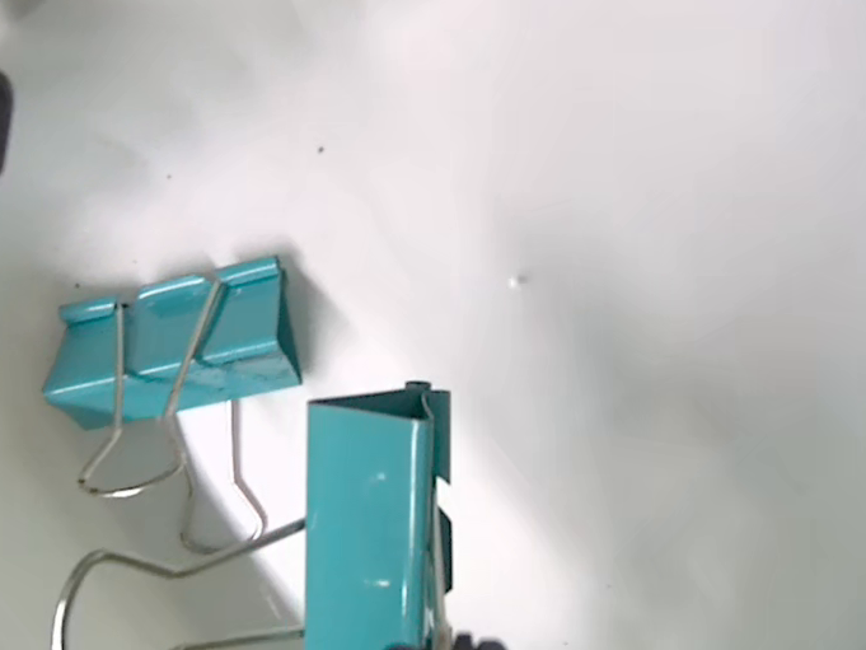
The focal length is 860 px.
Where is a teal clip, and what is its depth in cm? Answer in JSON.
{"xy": [379, 436], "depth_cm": 12.2}
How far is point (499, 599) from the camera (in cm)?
18.7
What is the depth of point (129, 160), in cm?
18.6
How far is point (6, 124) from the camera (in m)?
0.125
